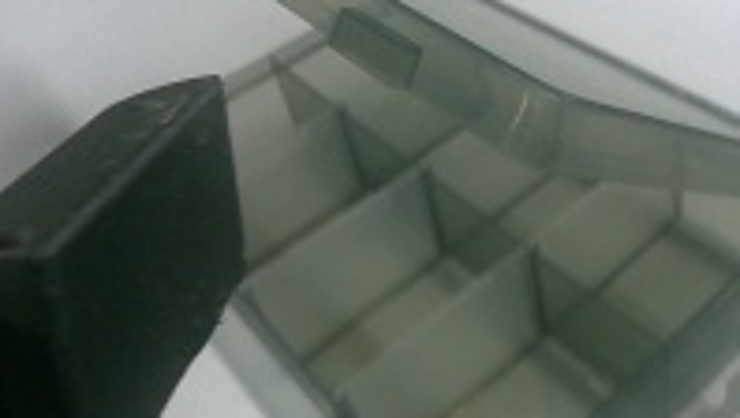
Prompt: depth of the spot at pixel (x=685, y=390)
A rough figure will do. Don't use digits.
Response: Twenty centimetres

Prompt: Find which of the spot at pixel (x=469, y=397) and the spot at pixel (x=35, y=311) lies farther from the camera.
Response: The spot at pixel (x=469, y=397)

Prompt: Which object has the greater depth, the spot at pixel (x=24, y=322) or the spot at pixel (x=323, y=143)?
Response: The spot at pixel (x=323, y=143)

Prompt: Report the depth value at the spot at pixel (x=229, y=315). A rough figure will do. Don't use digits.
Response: Twenty-nine centimetres

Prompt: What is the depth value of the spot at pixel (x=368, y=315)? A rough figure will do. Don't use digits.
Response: Twenty-seven centimetres

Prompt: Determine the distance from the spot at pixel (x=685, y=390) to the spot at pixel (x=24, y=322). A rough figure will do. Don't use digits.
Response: Seventeen centimetres

